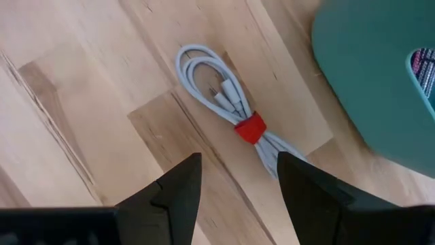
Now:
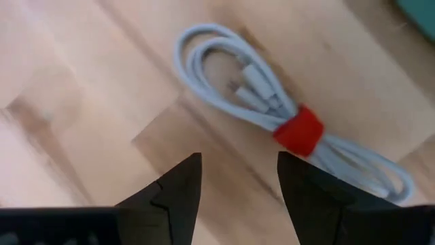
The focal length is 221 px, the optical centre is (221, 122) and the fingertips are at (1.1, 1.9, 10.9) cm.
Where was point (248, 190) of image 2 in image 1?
[209, 162]
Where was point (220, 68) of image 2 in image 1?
[206, 77]
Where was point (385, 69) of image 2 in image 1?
[306, 98]
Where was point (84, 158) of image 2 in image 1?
[83, 122]
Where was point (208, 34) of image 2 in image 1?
[200, 51]
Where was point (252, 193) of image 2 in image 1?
[211, 165]
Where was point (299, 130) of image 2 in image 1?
[251, 127]
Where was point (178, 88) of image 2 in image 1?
[172, 82]
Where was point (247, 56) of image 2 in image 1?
[226, 74]
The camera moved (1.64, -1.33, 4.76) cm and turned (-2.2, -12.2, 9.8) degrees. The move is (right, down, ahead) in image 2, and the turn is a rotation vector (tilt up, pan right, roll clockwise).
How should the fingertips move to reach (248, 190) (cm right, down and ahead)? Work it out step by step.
Match in image 1: (209, 162)
Lens distortion: small
Corrected for the turn = (209, 162) rotated by (2.2, 12.2, -9.8) degrees = (262, 151)
Shift in y = 151 - 190 = -39 px
Pixels from centre = 151 - 122 = 29 px
Depth = (focal length * move down - pixels from centre * move ahead) / shift = (221 * (-1.33) - 29 * 4.76) / (-39) = (-293.93 - 138.04) / (-39) = -431.97 / (-39) = 11.1 cm
Right of the camera = (x - centre x) * depth / focal length = (248 - 221) * 11.1 / 221 = 1.4 cm
Down from the camera = (y - centre y) * depth / focal length = (190 - 122) * 11.1 / 221 = 3.4 cm
Offset = (right, down, depth) - fingertips = (1.4, 3.4, 11.1) - (1.1, 1.9, 10.9) = (0.3, 1.5, 0.2) cm
If I closed now, would that point be between the fingertips? maybe
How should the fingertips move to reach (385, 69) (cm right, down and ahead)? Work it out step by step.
Match in image 1: (306, 98)
Lens distortion: small, but the point shifts too little to triangulate reliably
Depth by eye: about 10.4 cm
Right of the camera = (x - centre x) * depth / focal length = (385 - 221) * 10.4 / 221 = 7.7 cm
Down from the camera = (y - centre y) * depth / focal length = (69 - 122) * 10.4 / 221 = -2.5 cm
Offset = (right, down, depth) - fingertips = (7.7, -2.5, 10.4) - (1.1, 1.9, 10.9) = (6.6, -4.4, -0.5) cm
If I closed now, would that point be between the fingertips? no
